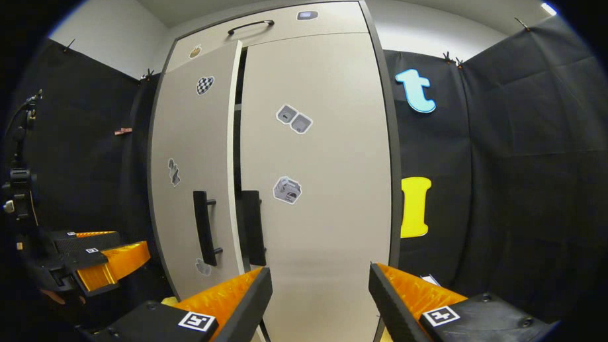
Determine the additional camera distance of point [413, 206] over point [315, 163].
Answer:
Approximately 21.0 in
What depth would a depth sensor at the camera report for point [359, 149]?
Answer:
Approximately 12.3 in
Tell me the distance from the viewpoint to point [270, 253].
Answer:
Approximately 12.6 in
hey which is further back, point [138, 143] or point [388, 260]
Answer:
Point [138, 143]
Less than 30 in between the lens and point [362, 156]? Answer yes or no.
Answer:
Yes
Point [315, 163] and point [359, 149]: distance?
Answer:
Approximately 2.8 in
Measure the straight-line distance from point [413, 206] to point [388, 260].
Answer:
Approximately 25.8 in
